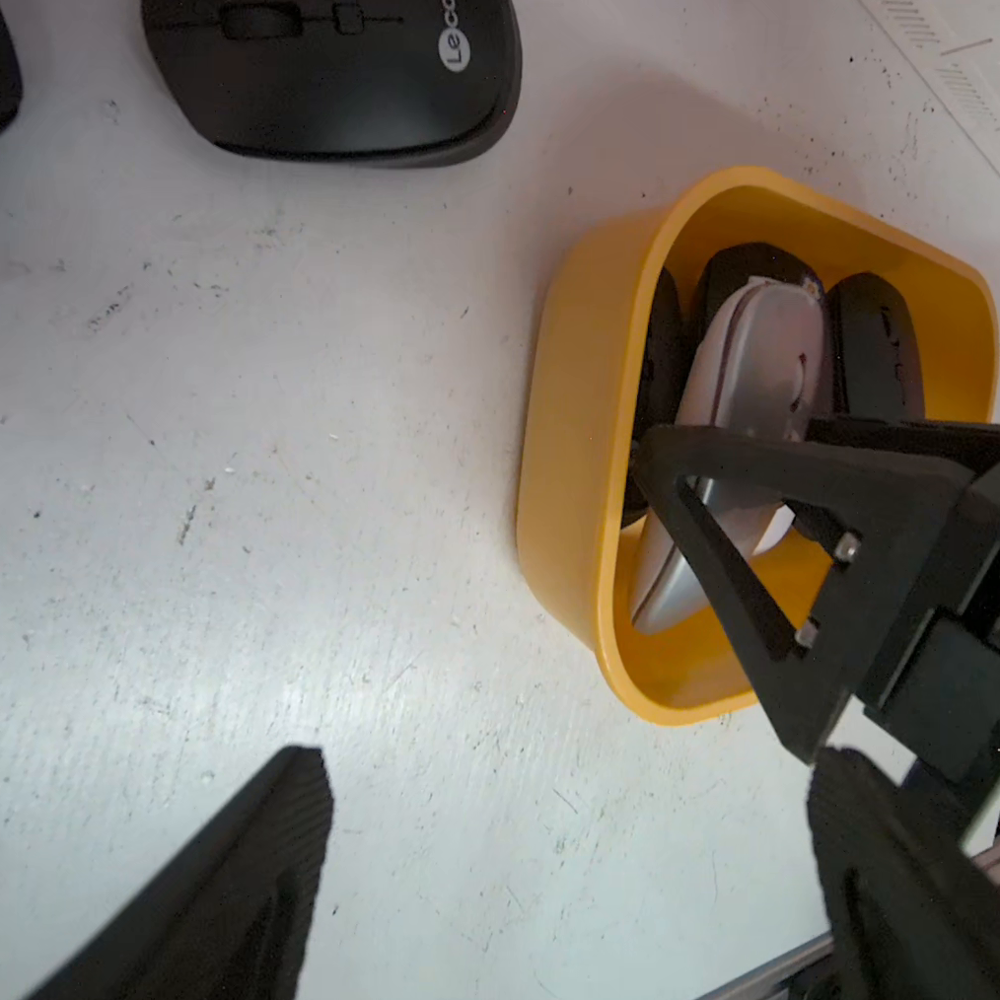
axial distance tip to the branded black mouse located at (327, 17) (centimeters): 11.8
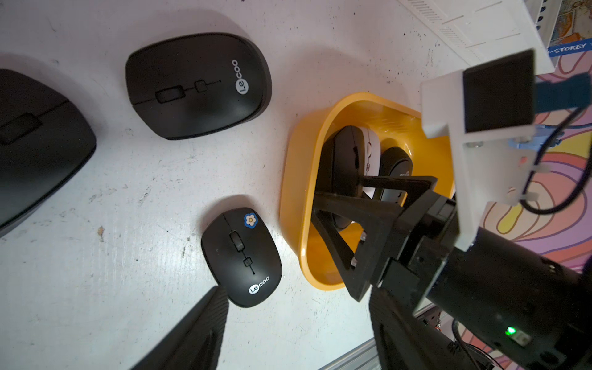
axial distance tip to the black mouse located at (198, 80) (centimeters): 8.7
